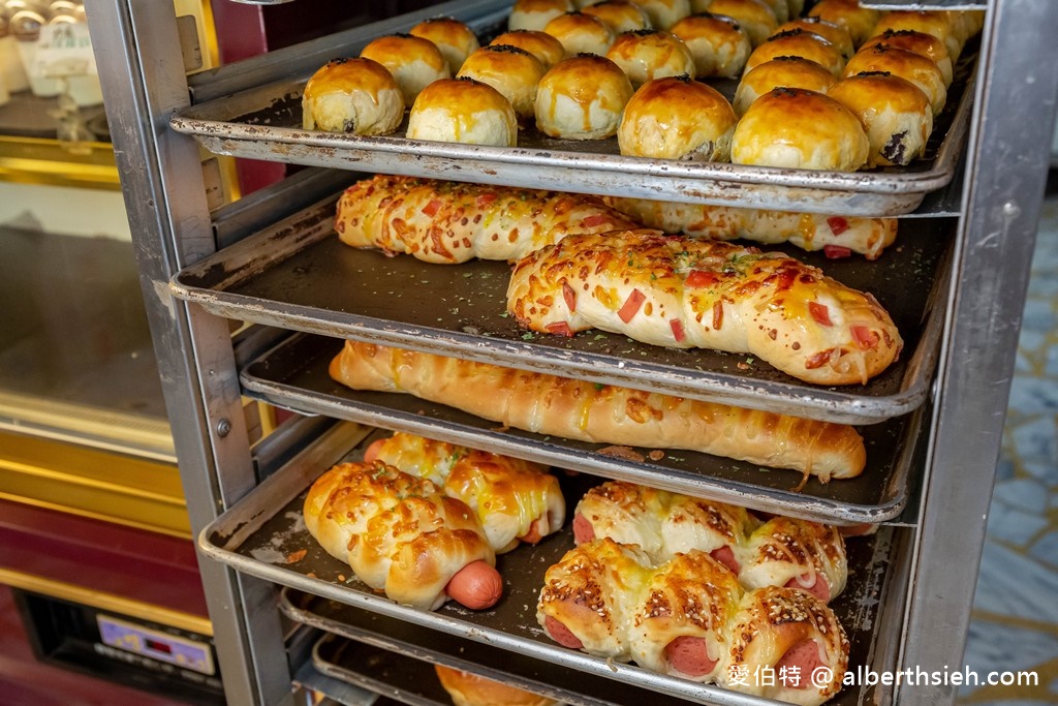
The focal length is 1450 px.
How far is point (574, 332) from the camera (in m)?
0.785
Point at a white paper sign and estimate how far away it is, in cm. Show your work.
Pixel: (64, 51)
Edge pixels: (34, 57), (91, 47)
Size in pixels = √((91 − 34)² + (57 − 47)²) = 58 px
Physical size ≈ 4.0 cm
Depth = focal length × physical size ÷ size in pixels = 1450 × 4.0 ÷ 58 = 100.0 cm
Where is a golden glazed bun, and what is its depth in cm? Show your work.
Pixel: (800, 133)
Edge pixels: (736, 128), (867, 139)
Size in pixels = √((867 − 736)² + (139 − 128)²) = 131 px
Physical size ≈ 6.6 cm
Depth = focal length × physical size ÷ size in pixels = 1450 × 6.6 ÷ 131 = 73.1 cm
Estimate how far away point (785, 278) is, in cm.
74.2
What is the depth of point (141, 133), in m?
0.779
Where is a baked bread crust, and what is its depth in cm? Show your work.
Pixel: (605, 412)
Edge pixels: (335, 362), (864, 459)
Size in pixels = √((864 − 335)² + (459 − 362)²) = 538 px
Physical size ≈ 30.3 cm
Depth = focal length × physical size ÷ size in pixels = 1450 × 30.3 ÷ 538 = 81.7 cm
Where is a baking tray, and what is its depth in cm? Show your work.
Pixel: (483, 327)
Edge pixels: (176, 279), (937, 348)
Size in pixels = √((937 − 176)² + (348 − 279)²) = 764 px
Physical size ≈ 42.3 cm
Depth = focal length × physical size ÷ size in pixels = 1450 × 42.3 ÷ 764 = 80.3 cm
